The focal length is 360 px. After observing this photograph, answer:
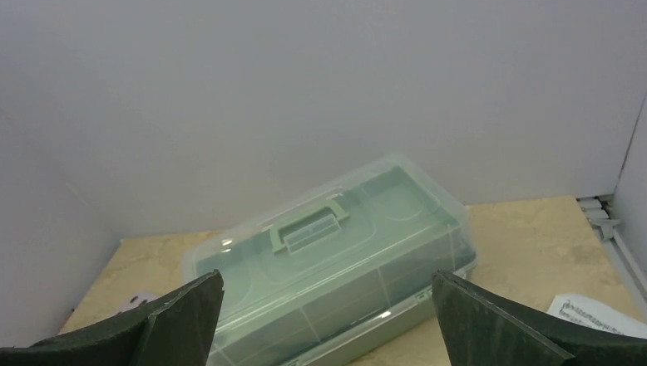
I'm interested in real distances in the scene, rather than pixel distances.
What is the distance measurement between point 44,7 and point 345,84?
1.720ft

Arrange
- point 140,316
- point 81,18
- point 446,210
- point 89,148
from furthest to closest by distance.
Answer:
point 89,148 → point 81,18 → point 446,210 → point 140,316

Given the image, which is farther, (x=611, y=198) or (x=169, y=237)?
(x=169, y=237)

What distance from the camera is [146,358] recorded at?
0.277 feet

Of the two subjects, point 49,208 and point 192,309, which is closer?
point 192,309

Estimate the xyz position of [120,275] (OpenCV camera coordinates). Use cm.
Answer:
(-49.9, 22.9, 88.6)

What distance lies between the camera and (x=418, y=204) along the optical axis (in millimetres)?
507

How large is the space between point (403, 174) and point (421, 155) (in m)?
0.15

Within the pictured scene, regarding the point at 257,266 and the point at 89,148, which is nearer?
the point at 257,266

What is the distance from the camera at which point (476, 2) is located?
515mm

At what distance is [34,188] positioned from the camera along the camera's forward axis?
0.82 meters

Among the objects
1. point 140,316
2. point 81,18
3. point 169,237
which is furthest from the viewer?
point 169,237

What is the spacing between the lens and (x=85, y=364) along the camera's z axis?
0.06 metres

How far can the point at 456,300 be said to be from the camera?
11.6cm

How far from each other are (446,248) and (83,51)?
27.88 inches

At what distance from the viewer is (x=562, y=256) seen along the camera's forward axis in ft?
1.99

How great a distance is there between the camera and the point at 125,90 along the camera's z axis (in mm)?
702

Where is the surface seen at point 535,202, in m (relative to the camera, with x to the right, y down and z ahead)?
(0.425, 0.040, 0.706)

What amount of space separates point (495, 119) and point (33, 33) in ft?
2.73

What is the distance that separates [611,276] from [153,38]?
2.797 ft

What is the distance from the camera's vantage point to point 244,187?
817 mm

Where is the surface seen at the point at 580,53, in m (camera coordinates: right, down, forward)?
(0.388, -0.196, 0.533)
